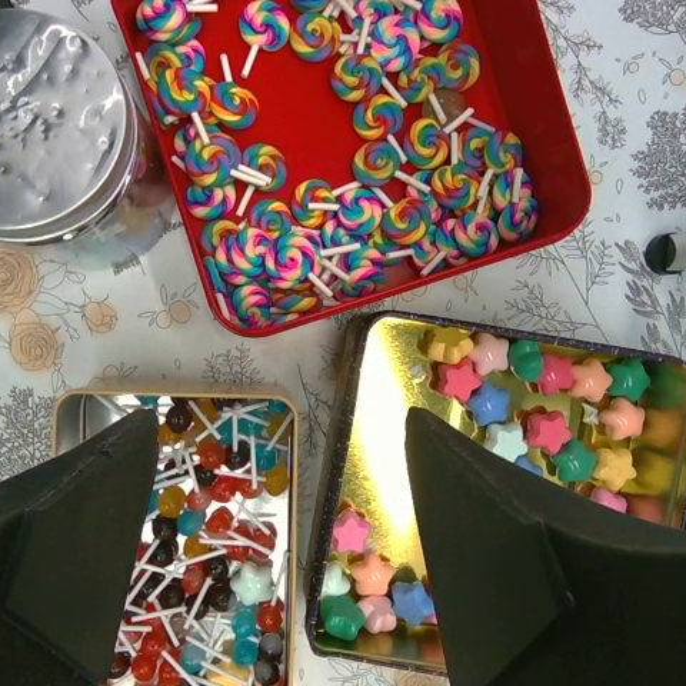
**How far apart sideways are the gripper tips and the red tray near (516, 96), and in what direction? I need it in cm.**
Right 11.9 cm

**which way to nudge the arm for the lid near (10, 122), left or right**
Left

**What's the camera depth reading for the lid near (10, 122)? I need it in cm.**
About 20.0 cm

**how far is the red tray near (516, 96) in front of gripper along the direction its pointing
I need it in cm.**
About 20.4 cm

